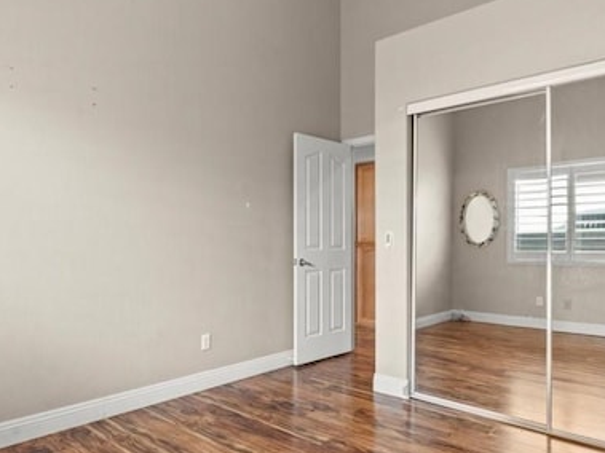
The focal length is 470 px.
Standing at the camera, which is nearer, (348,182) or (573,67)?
(573,67)

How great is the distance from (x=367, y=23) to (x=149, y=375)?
3979 mm

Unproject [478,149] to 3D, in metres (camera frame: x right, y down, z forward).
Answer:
(1.21, -0.53, 3.23)

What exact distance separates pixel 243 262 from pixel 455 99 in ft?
7.00

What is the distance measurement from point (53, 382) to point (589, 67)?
377 centimetres

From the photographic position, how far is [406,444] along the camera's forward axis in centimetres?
266

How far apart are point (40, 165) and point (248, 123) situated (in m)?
1.76

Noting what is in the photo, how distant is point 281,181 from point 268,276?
35.6 inches

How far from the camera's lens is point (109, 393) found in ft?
10.4

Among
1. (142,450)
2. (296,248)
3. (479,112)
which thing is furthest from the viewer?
(296,248)

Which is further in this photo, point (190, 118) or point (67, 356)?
point (190, 118)

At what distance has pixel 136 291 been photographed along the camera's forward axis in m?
3.36

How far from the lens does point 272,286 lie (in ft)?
14.1

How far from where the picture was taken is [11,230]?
9.14 feet

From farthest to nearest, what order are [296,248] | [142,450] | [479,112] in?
1. [296,248]
2. [479,112]
3. [142,450]

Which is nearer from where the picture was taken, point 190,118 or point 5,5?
point 5,5

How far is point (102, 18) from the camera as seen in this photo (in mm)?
3227

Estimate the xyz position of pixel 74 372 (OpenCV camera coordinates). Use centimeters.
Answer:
(-149, 96, 303)

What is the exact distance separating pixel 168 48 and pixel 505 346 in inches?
128

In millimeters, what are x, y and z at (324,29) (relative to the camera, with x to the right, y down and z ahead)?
(234, -2053, 4954)

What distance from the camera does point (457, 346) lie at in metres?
3.34

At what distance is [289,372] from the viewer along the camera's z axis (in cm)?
418

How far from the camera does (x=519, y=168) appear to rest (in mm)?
3027
